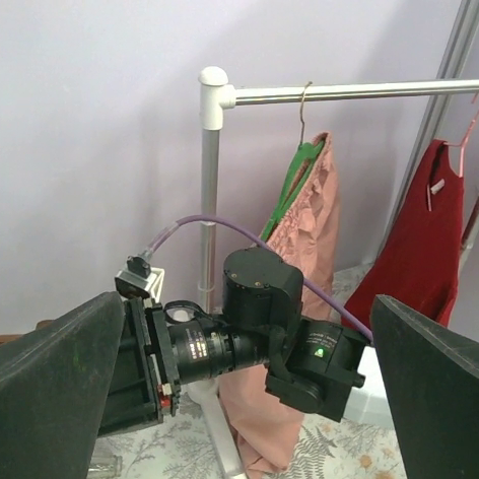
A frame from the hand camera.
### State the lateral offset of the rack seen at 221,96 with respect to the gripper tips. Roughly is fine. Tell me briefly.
3cm to the left to line up with the rack seen at 221,96.

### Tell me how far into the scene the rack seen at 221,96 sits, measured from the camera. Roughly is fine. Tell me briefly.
Depth: 46cm.

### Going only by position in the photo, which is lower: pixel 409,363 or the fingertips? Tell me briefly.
In the photo, pixel 409,363 appears lower than the fingertips.

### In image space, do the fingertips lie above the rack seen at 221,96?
No.

